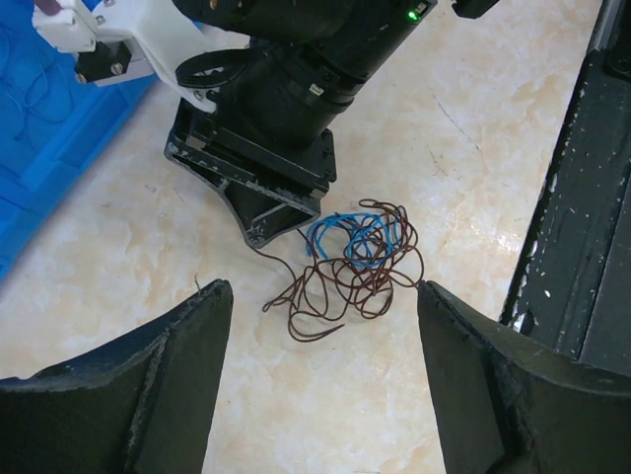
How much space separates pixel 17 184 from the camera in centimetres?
29.2

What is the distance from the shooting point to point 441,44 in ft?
1.290

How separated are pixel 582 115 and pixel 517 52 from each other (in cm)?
8.3

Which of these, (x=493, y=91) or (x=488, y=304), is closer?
(x=488, y=304)

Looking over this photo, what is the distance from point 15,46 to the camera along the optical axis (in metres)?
0.374

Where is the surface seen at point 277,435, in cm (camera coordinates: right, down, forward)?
(-2.9, 15.3, 32.8)

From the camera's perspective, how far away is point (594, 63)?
39.3 centimetres

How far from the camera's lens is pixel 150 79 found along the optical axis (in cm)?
34.9

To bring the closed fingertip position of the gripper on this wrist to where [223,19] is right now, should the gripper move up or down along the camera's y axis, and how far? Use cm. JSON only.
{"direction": "up", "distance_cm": 9.3}

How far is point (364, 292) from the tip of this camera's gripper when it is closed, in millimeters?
205

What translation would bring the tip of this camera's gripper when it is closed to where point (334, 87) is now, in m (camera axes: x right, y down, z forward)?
(0.007, -0.094, 0.064)

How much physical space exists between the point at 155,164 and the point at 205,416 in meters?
0.289

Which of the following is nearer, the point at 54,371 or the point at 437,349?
the point at 54,371

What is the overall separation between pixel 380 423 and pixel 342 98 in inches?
9.73

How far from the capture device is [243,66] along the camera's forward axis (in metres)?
0.224

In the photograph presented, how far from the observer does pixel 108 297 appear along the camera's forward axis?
342mm

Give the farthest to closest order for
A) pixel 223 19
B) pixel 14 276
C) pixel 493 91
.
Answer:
1. pixel 493 91
2. pixel 14 276
3. pixel 223 19

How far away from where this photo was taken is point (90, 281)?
0.343 m

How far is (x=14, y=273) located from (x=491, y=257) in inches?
15.42

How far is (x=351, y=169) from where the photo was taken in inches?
14.50

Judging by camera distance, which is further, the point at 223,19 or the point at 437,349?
the point at 223,19

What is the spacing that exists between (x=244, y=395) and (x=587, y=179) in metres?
0.347

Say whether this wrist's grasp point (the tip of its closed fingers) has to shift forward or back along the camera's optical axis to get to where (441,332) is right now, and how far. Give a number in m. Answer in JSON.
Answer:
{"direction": "back", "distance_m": 0.030}

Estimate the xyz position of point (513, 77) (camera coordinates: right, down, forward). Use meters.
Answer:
(0.184, -0.148, 0.390)

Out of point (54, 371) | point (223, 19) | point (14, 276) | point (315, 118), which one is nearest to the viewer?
point (54, 371)

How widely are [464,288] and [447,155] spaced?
117 millimetres

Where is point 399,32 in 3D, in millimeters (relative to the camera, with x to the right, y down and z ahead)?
(38, -93, 193)
